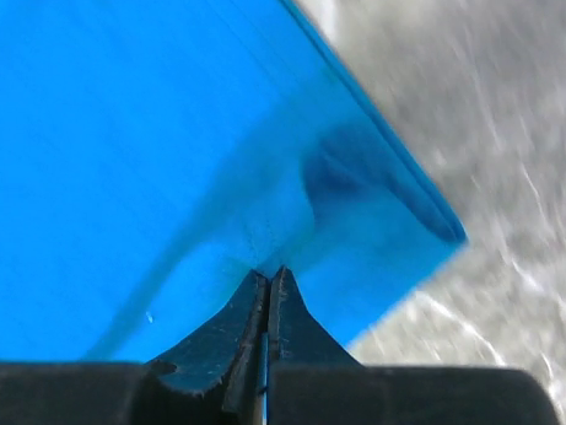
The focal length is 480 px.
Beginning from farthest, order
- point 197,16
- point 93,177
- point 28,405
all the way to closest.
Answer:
1. point 93,177
2. point 197,16
3. point 28,405

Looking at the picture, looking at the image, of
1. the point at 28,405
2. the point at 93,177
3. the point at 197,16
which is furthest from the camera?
the point at 93,177

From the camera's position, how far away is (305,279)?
202mm

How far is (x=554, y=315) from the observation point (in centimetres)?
19.9

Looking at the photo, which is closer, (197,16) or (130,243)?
(197,16)

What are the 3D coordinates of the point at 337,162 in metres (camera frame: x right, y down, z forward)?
(0.021, -0.019, 0.186)

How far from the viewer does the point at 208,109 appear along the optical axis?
184 millimetres

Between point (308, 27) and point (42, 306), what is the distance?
16.7 cm

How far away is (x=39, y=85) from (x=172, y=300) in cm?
10.1

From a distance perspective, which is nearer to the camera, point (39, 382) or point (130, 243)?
point (39, 382)

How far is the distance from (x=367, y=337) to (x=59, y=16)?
0.176 m

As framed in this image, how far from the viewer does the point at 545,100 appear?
0.173 meters

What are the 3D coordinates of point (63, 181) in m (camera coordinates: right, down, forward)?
(-0.090, -0.013, 0.198)

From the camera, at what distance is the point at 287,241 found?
199mm

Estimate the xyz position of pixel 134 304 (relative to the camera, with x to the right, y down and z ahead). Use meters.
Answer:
(-0.066, 0.041, 0.214)

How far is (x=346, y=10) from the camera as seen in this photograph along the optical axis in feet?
0.554

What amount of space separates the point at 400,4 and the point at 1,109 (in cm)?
15.6

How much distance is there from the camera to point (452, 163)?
0.183 metres

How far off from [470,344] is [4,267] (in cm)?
20.7

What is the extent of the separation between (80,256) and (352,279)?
0.384 ft

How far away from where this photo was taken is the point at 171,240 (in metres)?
0.202

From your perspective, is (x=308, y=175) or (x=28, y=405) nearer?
(x=28, y=405)

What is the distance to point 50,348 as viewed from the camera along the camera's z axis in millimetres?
225
